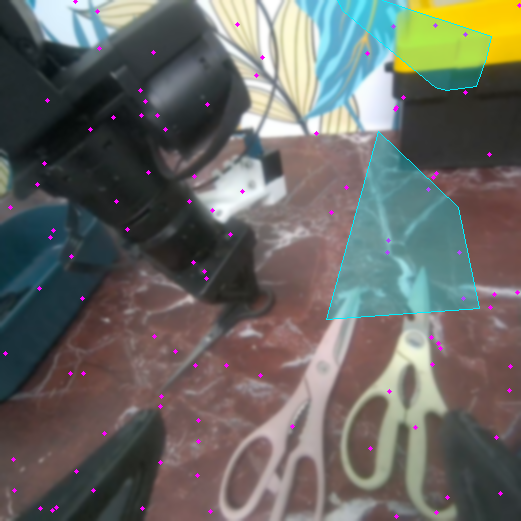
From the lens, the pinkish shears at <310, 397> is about 24 cm away.
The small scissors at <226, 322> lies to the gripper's left.
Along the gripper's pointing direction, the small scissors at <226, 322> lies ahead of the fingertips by 19 cm.
